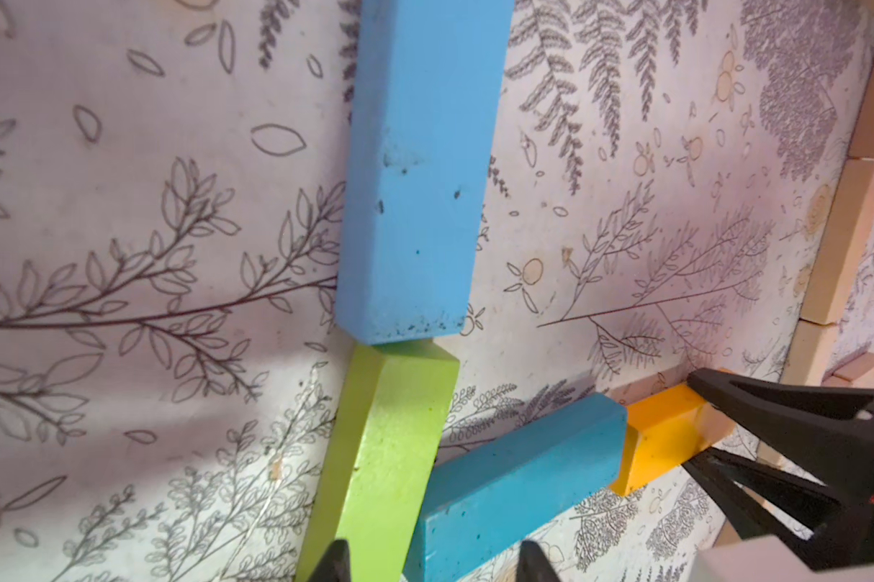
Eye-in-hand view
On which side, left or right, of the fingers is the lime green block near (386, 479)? With the gripper as reference, the lime green block near (386, 479) sits to the left.
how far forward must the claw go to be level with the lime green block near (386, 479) Only counting the approach direction, the lime green block near (386, 479) is forward of the fingertip plane by 2.1 cm.
